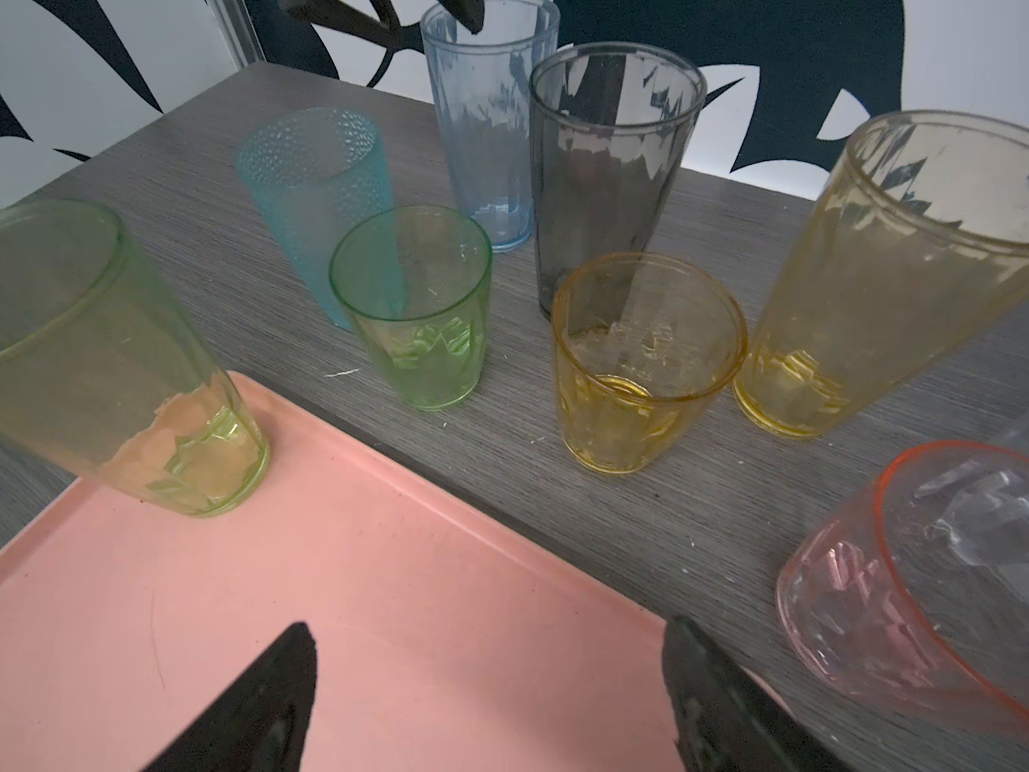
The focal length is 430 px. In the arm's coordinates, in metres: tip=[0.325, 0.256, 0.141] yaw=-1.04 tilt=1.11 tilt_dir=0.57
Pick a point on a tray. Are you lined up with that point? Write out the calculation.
Tray: at (489, 663)
Spot straight below the gripper: (507, 686)
Offset right in the image ~ -0.009 m
Offset up in the image ~ 0.009 m
Image right, in the arm's axes = (cos(yaw), sin(yaw)) = (cos(-1.04), sin(-1.04)) = (0.506, -0.862)
Image up, in the arm's axes = (-sin(yaw), cos(yaw)) = (0.862, 0.506)
Move = offset right * image right + offset up * image up = -0.009 * (0.506, -0.862) + 0.009 * (0.862, 0.506) = (0.003, 0.012) m
New position = tip + move = (0.325, 0.256) + (0.003, 0.012) = (0.328, 0.268) m
Length of the move = sqrt(0.003**2 + 0.012**2) = 0.012 m
Lined up (within 0.02 m)? 0.012 < 0.02, so yes
